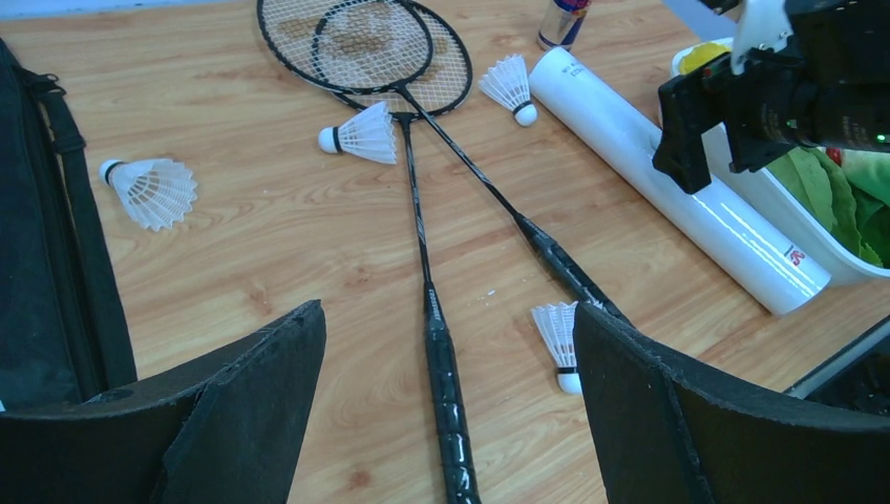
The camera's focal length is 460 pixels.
[request] Can you tell me whether the bag at (66, 349) is more than 21 cm from the gripper's fingertips in a straight line?
a) No b) Yes
[reply] b)
[request] In the direction the gripper is pointing, would moving 30 cm take the fingertips beyond the shuttlecock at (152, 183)?
a) Yes b) No
[reply] a)
[request] Pick up or down. In the frame, which way is the bag at (66, 349) from the shuttlecock?
a) up b) down
[reply] b)
[request] Which direction, right or left, takes the gripper closer to the shuttlecock?
a) right b) left
[reply] b)
